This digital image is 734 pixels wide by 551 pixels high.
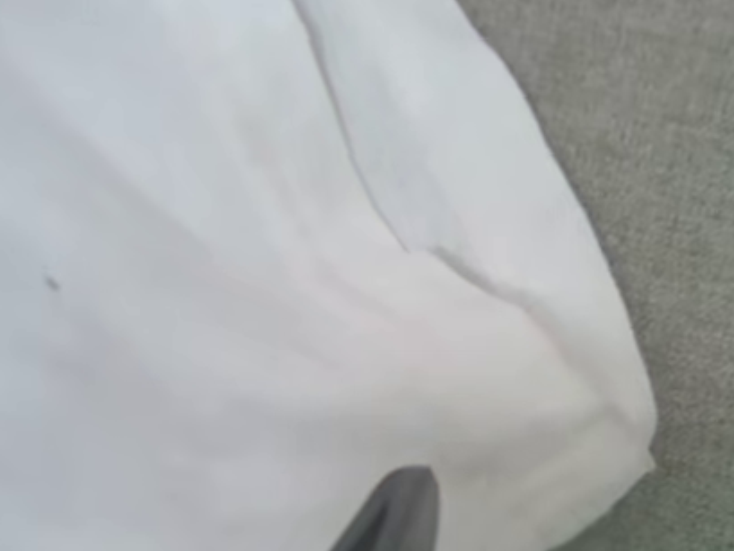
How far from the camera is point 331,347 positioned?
11.8 centimetres

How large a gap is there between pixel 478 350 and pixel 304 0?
0.179 feet

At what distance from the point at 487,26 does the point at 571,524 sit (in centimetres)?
7.2

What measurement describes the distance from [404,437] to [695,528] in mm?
41

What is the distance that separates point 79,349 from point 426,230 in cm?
4.7

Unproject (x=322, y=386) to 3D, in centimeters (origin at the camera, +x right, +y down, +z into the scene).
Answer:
(-0.5, 1.4, 11.7)

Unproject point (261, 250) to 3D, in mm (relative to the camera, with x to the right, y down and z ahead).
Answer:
(-13, -3, 124)

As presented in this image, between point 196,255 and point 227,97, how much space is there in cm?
2.1

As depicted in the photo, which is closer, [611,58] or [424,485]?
[424,485]

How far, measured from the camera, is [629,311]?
4.66 inches

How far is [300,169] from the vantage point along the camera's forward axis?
125 millimetres

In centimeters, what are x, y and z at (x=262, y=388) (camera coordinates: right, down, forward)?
(-1.3, 1.5, 11.9)

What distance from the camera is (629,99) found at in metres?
0.122

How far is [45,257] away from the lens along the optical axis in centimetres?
12.8

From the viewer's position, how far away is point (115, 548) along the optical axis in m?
0.128

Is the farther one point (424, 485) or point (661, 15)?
point (661, 15)

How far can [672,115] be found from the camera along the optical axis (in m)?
0.120

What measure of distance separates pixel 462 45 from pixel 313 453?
0.060m

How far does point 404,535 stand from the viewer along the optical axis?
0.302 feet

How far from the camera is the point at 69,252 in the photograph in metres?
0.127
